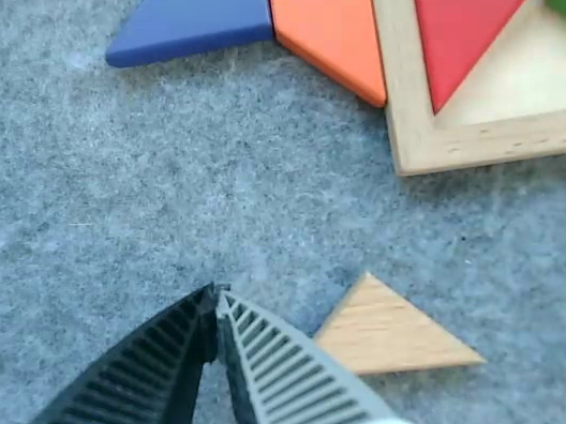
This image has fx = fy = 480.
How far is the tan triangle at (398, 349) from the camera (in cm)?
11.3
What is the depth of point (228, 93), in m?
0.131
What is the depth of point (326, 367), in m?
0.094
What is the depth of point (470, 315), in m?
0.120
